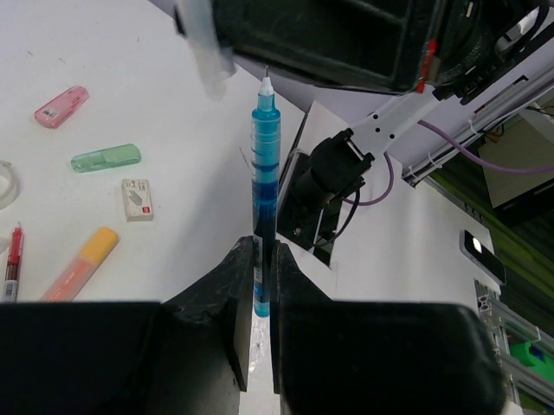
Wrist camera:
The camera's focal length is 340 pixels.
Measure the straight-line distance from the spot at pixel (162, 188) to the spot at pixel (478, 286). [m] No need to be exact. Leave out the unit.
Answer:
0.70
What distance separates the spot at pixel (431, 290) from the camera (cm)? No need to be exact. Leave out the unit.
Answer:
66
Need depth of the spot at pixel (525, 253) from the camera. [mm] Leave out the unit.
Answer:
2956
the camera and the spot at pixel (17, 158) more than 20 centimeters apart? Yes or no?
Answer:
Yes
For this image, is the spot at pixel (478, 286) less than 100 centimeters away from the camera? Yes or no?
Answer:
Yes
